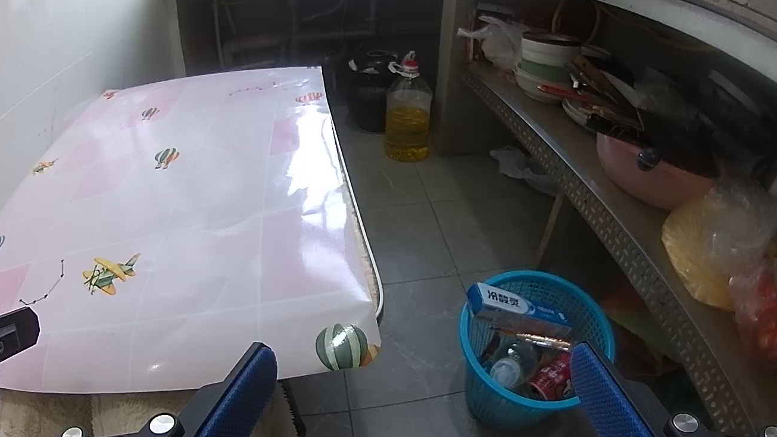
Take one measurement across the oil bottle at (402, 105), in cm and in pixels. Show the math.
Physical size ≈ 15.0 cm
Edge pixels: (386, 105), (430, 107)
Size in the image = sqrt((430 - 386)^2 + (107 - 105)^2) = 44 px
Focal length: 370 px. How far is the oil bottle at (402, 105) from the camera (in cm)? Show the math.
Distance = focal length * physical size / size in the image = 370 * 15.0 / 44 = 126.1 cm
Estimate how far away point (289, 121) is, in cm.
42.2
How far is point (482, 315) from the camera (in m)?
0.535
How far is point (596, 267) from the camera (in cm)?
92.0
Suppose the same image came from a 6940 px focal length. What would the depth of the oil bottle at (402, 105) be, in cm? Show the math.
Distance = focal length * physical size / size in the image = 6940 * 15.0 / 44 = 2365.9 cm
